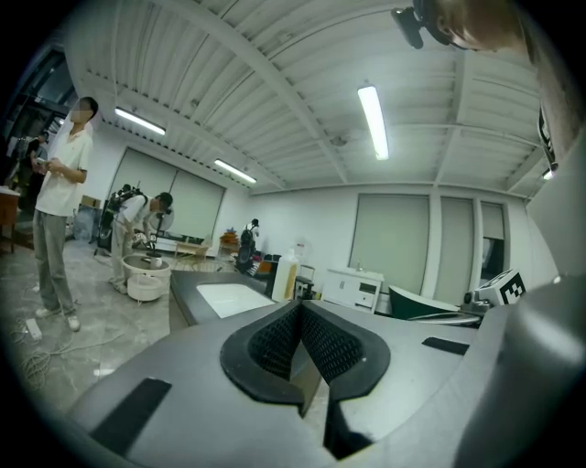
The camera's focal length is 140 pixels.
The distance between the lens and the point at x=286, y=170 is 357.7 centimeters.
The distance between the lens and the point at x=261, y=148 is 274.6 centimeters.
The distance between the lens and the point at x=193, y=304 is 40.2 centimeters.
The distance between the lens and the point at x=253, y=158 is 317.6 centimeters.
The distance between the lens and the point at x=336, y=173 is 323.6 centimeters.
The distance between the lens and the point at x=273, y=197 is 458.0 centimeters.
